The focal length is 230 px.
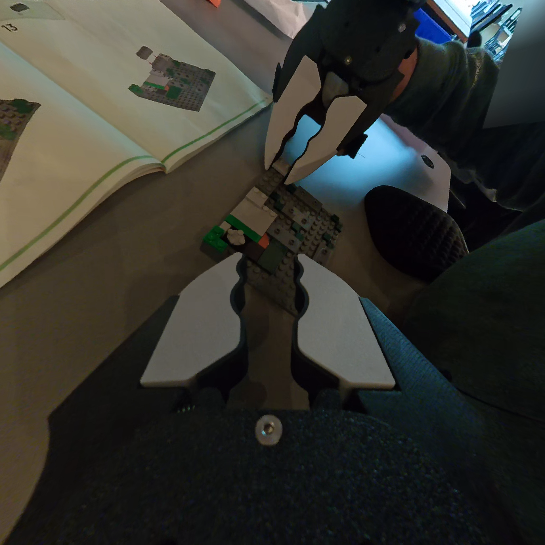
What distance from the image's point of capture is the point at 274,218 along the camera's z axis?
0.21 metres

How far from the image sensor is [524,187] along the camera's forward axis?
28.9 centimetres

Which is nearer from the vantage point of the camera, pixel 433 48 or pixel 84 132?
pixel 84 132

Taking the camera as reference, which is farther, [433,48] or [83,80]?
[433,48]

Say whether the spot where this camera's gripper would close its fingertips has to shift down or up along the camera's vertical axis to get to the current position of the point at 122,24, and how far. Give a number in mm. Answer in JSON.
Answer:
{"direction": "up", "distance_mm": 238}

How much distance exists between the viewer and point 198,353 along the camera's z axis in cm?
6.9

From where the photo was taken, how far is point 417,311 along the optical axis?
22.6 centimetres

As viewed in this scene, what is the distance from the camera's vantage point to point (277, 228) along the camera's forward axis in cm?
20.6

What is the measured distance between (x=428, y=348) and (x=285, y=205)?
0.18m

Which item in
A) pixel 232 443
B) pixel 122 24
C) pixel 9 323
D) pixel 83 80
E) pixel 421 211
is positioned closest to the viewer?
pixel 232 443

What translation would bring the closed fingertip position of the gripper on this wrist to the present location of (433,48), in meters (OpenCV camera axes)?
(0.166, -0.220, 0.090)

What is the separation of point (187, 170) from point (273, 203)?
80 mm

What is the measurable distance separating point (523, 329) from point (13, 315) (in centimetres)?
30.0

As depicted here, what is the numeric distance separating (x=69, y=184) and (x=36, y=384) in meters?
0.11

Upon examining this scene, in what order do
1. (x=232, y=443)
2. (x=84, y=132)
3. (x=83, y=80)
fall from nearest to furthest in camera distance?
(x=232, y=443)
(x=84, y=132)
(x=83, y=80)

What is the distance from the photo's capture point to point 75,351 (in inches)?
4.69

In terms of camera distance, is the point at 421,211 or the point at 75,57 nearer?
the point at 75,57

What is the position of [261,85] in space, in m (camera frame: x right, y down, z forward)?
(-0.014, -0.242, 0.297)

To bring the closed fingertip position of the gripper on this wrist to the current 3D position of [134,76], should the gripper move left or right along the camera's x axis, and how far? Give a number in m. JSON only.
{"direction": "left", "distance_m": 0.123}

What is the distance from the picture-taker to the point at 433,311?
0.21 meters

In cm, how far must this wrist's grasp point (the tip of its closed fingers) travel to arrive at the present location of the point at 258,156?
15.0

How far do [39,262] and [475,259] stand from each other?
1.085 ft

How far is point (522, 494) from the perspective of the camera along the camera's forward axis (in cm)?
11.7

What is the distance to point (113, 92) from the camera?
0.19m

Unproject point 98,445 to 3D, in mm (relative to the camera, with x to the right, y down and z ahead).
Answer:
(-38, 37, 49)

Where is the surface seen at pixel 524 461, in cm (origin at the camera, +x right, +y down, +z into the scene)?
(13.4, 10.1, 12.2)

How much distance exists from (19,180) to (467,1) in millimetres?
4769
